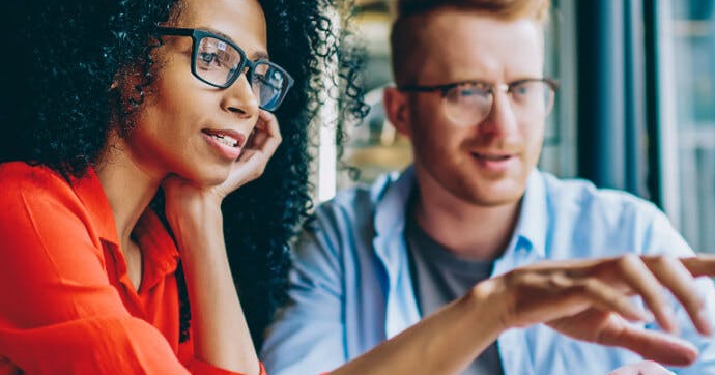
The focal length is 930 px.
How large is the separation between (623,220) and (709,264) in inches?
42.1

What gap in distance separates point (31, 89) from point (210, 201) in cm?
27

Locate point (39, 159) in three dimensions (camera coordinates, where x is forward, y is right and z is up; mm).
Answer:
(1160, -387, 34)

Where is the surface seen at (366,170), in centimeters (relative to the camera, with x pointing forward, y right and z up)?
(330, 3, 6)

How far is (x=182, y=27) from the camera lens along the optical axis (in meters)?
1.24

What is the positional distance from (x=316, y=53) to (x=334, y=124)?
26cm

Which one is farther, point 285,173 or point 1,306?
point 285,173

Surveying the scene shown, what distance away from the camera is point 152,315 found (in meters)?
1.26

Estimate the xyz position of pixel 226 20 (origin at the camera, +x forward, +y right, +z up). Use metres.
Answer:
(1.25, -0.17, 0.22)

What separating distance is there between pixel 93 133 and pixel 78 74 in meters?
0.08

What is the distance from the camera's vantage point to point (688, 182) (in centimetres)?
227

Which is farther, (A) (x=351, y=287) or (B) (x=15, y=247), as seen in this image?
(A) (x=351, y=287)

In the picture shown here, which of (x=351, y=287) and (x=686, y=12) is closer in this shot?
(x=351, y=287)

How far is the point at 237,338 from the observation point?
122 centimetres

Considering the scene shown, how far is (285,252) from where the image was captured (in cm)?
168

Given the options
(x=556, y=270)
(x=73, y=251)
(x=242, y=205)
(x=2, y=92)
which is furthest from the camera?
(x=242, y=205)

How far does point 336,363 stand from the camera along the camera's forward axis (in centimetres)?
155

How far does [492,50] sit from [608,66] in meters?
0.69

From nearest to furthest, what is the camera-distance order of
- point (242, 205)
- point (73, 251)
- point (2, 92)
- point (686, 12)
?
point (73, 251) → point (2, 92) → point (242, 205) → point (686, 12)

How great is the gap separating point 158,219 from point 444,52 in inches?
28.0

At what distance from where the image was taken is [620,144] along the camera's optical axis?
2.29 m

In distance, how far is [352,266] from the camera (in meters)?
1.73

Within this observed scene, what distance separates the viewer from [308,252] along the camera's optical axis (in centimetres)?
175
